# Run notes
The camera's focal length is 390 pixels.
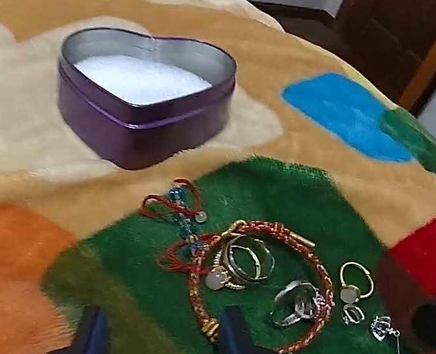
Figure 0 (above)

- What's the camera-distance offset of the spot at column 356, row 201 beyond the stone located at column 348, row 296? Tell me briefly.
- About 37 mm further away.
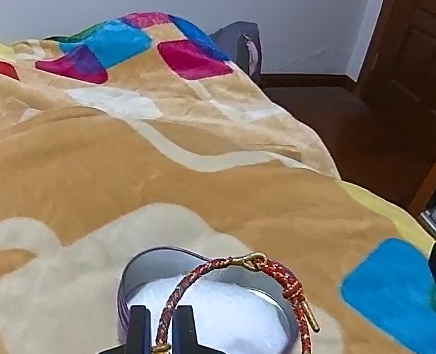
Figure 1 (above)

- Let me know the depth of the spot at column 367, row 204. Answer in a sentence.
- The camera is 331 mm from the spot at column 367, row 204.
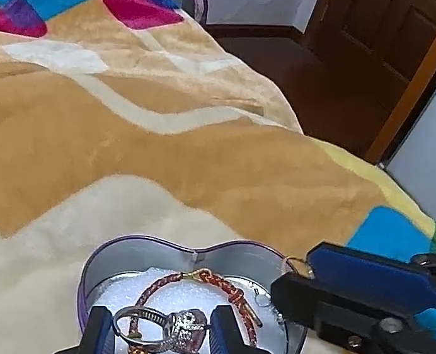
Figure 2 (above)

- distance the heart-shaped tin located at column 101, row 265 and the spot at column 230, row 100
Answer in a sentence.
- They're about 346 mm apart.
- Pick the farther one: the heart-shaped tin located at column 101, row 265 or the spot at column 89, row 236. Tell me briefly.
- Farther: the spot at column 89, row 236
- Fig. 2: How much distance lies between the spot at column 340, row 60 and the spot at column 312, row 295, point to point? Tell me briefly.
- Estimated: 2053 mm.
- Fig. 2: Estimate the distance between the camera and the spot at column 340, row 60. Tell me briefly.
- Maybe 1959 mm.
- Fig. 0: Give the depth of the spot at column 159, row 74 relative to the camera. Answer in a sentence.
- The depth is 218 mm.
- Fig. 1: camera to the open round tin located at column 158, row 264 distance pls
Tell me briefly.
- Somewhere near 213 mm.
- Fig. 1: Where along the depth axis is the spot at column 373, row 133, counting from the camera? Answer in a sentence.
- I'd say 1845 mm.
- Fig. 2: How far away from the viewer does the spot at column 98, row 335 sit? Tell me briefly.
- Roughly 95 mm from the viewpoint.
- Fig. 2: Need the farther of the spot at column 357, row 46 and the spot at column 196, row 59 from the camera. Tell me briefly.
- the spot at column 357, row 46
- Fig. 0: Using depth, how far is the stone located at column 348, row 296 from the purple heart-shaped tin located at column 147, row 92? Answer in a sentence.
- My estimate is 140 mm.
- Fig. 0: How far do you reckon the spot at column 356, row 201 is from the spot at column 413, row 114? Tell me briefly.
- Close to 1162 mm.
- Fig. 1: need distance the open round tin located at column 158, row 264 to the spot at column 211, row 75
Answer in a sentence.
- It's about 499 mm.
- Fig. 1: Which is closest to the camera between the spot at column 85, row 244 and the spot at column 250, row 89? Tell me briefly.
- Closer: the spot at column 85, row 244
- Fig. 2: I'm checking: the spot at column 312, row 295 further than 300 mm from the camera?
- No
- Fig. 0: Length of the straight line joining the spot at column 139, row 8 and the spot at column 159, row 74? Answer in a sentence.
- They're about 115 mm apart.
